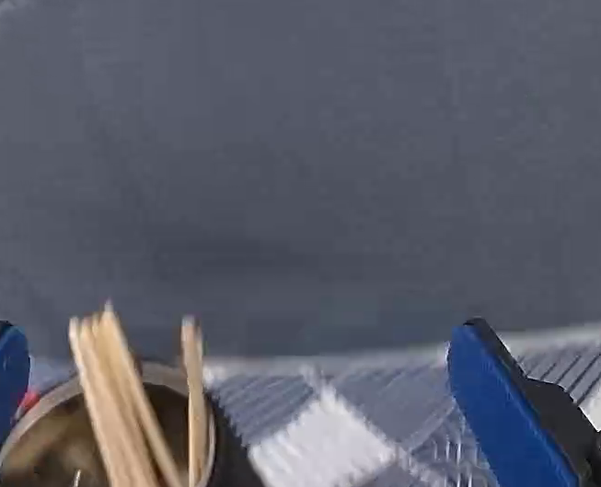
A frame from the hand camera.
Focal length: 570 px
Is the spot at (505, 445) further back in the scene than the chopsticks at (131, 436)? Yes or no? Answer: No.
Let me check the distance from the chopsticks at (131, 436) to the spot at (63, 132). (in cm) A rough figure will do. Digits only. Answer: 20
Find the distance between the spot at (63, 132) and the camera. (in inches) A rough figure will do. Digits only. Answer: 13
